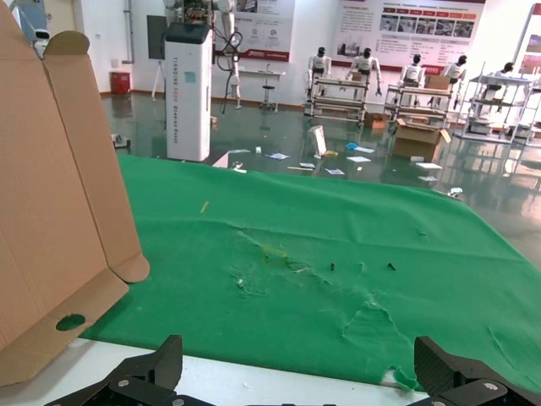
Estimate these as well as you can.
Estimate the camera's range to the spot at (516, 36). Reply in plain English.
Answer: Roughly 5.59 meters.
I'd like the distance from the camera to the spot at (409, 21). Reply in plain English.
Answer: Its depth is about 6.43 meters.
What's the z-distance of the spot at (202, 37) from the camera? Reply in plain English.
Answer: Looks like 2.27 meters.
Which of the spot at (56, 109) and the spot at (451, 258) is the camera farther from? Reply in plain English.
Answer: The spot at (451, 258).
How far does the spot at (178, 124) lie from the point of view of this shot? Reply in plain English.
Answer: Roughly 2.46 meters from the viewpoint.
